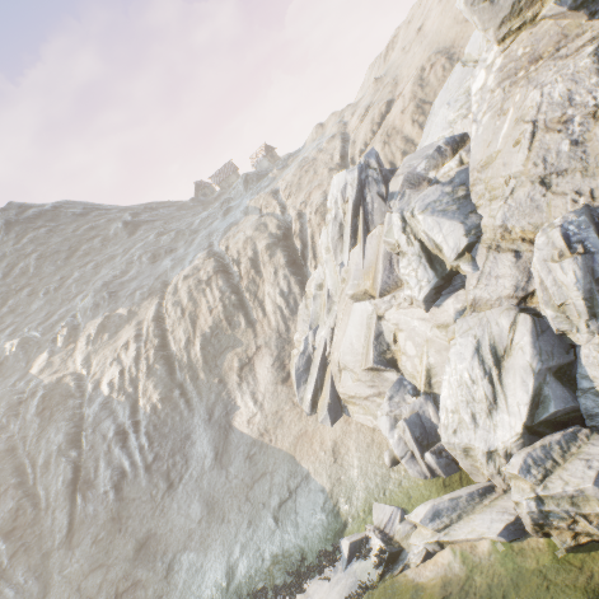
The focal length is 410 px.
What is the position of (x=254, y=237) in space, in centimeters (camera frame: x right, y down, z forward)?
(-492, -671, 4632)

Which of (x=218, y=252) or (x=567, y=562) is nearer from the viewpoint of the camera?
(x=567, y=562)

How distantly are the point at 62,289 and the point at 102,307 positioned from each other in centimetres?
2191

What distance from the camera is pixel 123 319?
5227cm

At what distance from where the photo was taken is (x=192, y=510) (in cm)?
2671

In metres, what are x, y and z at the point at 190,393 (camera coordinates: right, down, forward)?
(-9.67, 8.43, 35.53)

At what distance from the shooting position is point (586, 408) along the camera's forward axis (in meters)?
13.0

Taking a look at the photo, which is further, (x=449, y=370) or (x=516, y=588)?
(x=449, y=370)

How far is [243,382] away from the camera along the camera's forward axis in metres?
33.2

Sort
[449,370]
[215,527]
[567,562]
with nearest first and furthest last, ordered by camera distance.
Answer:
[567,562] < [449,370] < [215,527]

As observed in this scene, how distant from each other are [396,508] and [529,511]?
700 cm

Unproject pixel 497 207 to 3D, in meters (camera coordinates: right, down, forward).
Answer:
(8.18, -3.69, 17.07)

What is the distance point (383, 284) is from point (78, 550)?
28.5 metres

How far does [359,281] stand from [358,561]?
15.4 m

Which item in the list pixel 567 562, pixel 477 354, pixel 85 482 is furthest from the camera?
pixel 85 482

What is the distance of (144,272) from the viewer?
207 ft

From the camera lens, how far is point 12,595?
2674 centimetres

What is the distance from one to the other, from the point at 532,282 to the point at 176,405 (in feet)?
96.1

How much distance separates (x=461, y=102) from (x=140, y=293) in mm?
44981

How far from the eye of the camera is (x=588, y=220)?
1328 cm

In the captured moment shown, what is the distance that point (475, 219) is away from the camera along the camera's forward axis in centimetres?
1796

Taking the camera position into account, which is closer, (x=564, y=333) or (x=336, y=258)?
(x=564, y=333)

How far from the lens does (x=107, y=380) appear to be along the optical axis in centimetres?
4220
